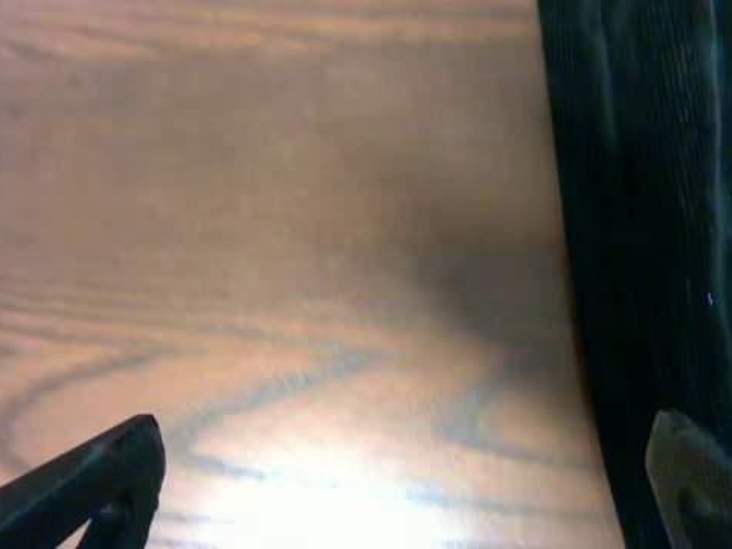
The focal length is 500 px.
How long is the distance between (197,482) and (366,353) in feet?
0.340

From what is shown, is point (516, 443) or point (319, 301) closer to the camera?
point (516, 443)

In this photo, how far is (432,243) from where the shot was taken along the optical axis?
0.260 meters

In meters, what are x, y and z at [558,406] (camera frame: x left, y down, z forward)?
(-0.093, 0.064, 0.233)

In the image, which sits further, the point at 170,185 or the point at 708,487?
the point at 170,185

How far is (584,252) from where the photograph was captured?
0.806 ft

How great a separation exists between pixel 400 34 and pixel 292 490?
0.846 feet

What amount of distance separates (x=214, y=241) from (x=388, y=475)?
0.152m

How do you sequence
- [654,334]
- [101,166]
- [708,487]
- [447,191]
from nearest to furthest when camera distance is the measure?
[708,487] < [654,334] < [447,191] < [101,166]

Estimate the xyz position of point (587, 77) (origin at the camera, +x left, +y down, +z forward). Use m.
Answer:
(-0.121, -0.108, 0.260)

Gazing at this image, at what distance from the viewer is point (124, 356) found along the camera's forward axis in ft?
0.879

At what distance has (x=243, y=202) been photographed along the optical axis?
0.916ft

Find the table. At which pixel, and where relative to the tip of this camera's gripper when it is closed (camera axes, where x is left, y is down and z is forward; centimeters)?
(513, 229), offset (-7.1, -5.8, 16.1)

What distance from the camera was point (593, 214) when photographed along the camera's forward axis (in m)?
0.248

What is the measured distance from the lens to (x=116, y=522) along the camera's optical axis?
8.8 centimetres

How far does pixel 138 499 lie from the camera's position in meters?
0.092

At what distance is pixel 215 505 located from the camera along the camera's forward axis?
244 mm

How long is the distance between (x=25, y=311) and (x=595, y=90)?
13.05 inches

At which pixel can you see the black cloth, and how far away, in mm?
[665,305], 231 mm
